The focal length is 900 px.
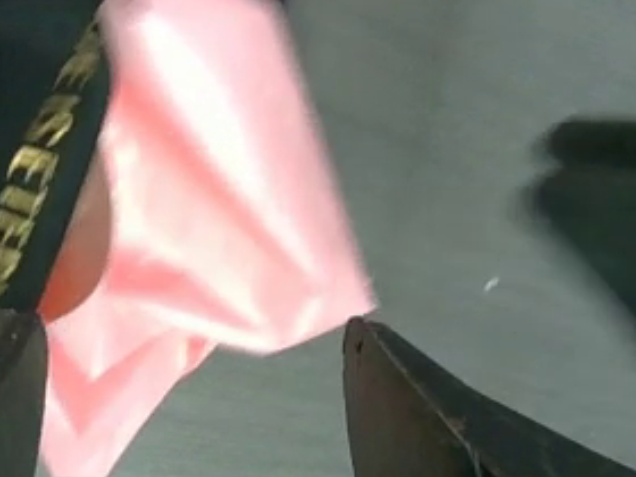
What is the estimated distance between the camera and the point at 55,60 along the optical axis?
0.603 feet

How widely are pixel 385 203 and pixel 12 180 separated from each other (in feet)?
0.654

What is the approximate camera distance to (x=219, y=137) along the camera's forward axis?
228 mm

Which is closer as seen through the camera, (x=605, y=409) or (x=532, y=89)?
(x=532, y=89)

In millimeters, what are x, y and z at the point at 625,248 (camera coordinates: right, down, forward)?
(65, 2, 199)

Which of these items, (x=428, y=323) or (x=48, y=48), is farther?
(x=428, y=323)

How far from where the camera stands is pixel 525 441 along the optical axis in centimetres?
9.5

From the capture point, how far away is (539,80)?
0.428 metres

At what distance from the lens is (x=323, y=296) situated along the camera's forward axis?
274mm

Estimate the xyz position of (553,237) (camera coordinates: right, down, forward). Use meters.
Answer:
(0.051, 0.000, 0.204)

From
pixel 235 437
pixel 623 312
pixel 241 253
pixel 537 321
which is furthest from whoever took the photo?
pixel 537 321

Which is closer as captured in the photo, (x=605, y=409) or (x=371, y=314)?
(x=371, y=314)

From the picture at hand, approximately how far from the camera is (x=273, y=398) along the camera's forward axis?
0.351 metres

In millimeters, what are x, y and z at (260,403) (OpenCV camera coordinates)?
(-23, 64, 347)

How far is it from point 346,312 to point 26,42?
14.4 cm

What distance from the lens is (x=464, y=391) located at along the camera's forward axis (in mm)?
109

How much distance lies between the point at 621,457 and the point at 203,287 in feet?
1.158

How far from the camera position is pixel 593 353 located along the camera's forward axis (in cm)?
49.0

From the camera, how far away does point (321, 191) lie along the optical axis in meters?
0.267

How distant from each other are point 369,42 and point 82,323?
0.176 m

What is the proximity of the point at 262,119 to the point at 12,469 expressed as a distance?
0.450 feet

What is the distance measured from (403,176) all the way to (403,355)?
25.9 cm

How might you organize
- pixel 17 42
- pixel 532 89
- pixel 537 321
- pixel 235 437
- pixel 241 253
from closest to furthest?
pixel 17 42 → pixel 241 253 → pixel 235 437 → pixel 532 89 → pixel 537 321
